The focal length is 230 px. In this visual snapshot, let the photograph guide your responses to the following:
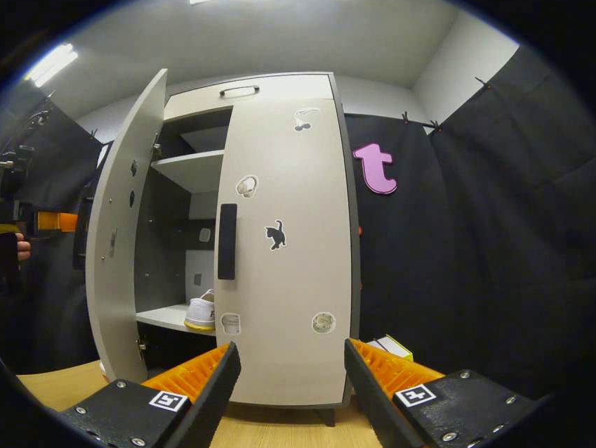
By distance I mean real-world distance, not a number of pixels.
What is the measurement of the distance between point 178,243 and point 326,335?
0.581 metres

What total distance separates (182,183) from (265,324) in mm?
579

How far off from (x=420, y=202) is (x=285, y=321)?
85.9 centimetres

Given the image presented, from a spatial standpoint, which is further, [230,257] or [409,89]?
[409,89]

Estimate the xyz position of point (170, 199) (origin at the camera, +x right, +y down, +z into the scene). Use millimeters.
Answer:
(-407, -96, 640)

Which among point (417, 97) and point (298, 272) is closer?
point (298, 272)

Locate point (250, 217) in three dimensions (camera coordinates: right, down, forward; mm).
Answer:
(-92, -14, 427)

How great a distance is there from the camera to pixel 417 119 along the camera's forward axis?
113.7 cm

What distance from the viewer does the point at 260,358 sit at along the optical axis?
35.8cm

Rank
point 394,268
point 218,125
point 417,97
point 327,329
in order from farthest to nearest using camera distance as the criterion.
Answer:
1. point 417,97
2. point 394,268
3. point 218,125
4. point 327,329

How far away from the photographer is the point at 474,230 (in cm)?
75.8

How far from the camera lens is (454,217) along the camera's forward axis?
2.863 ft

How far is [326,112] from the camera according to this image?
490mm

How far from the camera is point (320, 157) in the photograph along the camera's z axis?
454 mm

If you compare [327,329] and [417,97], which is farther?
[417,97]

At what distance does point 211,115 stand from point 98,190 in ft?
1.300

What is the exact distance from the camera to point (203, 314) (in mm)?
419

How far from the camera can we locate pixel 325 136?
18.47 inches

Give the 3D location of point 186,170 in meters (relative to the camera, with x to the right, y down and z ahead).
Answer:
(-0.329, -0.185, 0.595)

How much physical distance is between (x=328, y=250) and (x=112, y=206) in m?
0.476

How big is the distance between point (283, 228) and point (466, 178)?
950 millimetres

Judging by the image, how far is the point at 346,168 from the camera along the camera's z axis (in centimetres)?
44.7

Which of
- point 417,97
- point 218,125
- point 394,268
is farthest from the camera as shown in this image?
point 417,97
